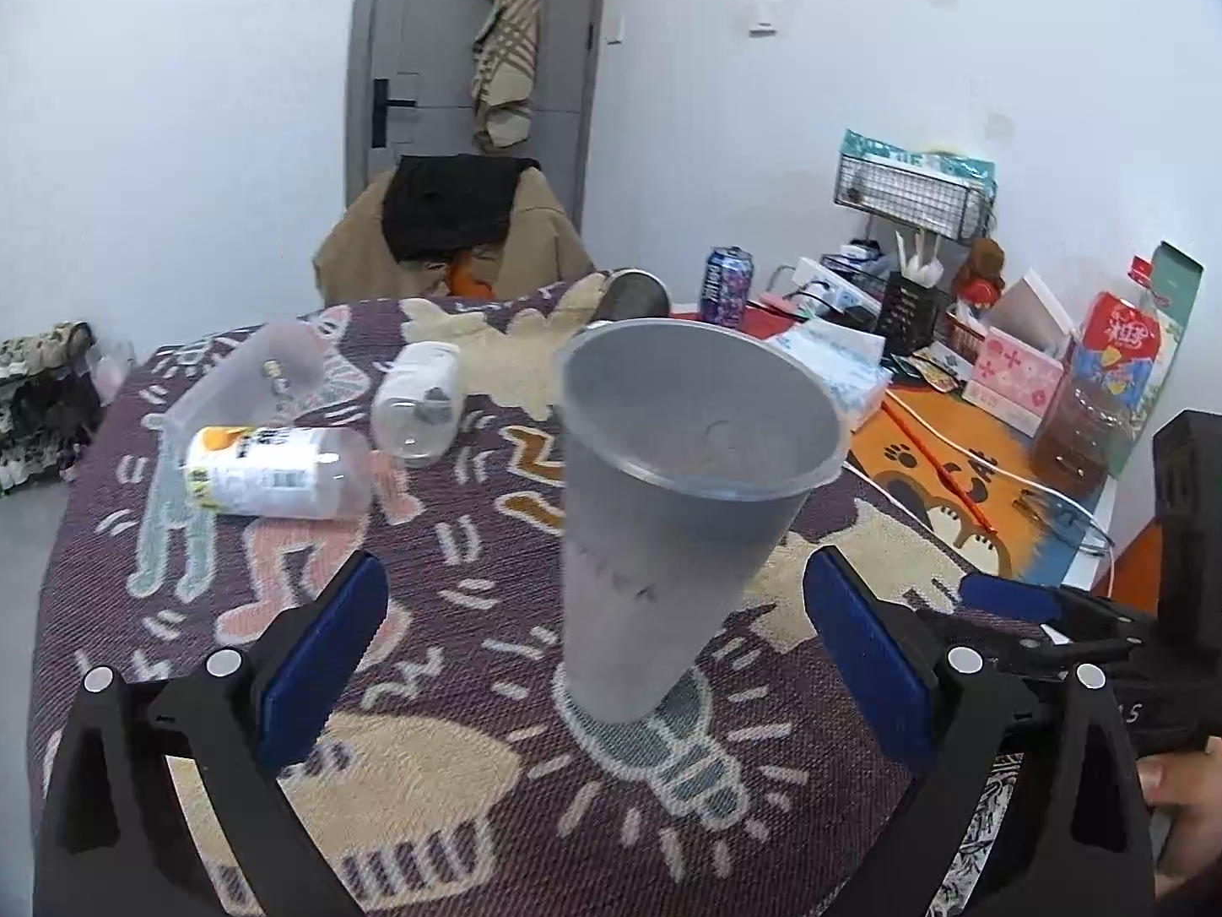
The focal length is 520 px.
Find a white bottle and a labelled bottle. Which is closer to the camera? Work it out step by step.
White bottle: pixel (421, 407), depth: about 36.1 cm
Labelled bottle: pixel (273, 470), depth: about 28.3 cm
Compare the depths: 28.3 < 36.1
Closer to the camera: labelled bottle
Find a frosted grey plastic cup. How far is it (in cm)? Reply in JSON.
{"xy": [678, 526], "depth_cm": 12.1}
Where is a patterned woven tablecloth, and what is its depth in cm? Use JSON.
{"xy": [459, 813], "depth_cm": 17.6}
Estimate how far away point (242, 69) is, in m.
1.08
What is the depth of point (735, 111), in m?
1.15
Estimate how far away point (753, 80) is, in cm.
107.5
